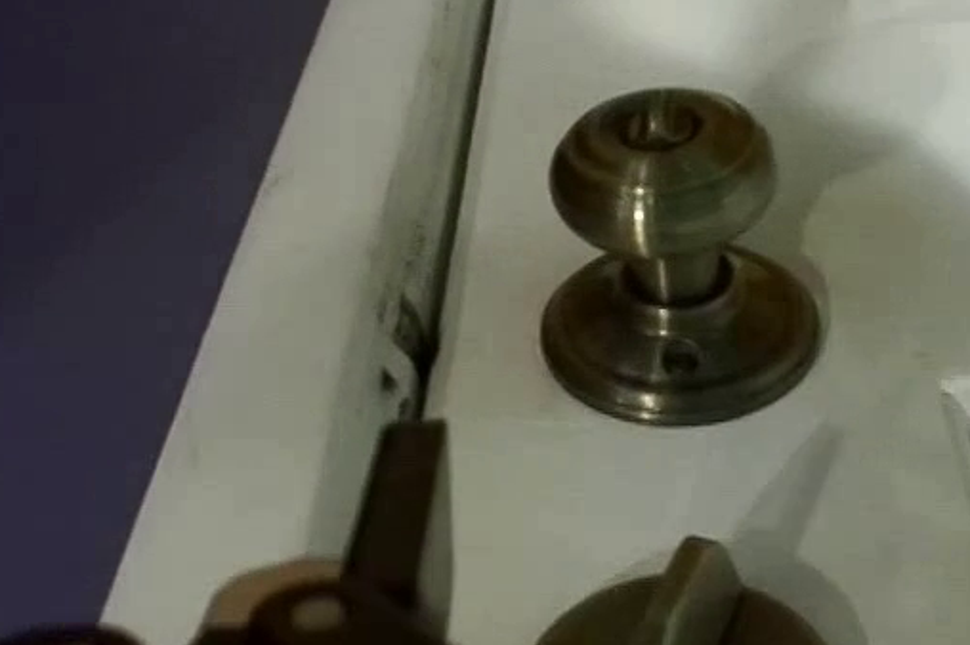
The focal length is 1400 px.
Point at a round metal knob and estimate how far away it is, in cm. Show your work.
Location: (661, 189)
Opposite edges: (680, 90), (680, 424)
Apparent span = 424 - 90 = 334 px
Actual span ≈ 7.7 cm
Distance from the camera = focal length · actual span / apparent span = 1400 · 7.7 / 334 = 32.3 cm
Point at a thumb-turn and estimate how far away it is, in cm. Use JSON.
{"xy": [684, 636], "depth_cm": 24.6}
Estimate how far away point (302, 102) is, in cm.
42.0
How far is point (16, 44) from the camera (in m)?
0.497
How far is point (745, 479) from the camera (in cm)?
31.0
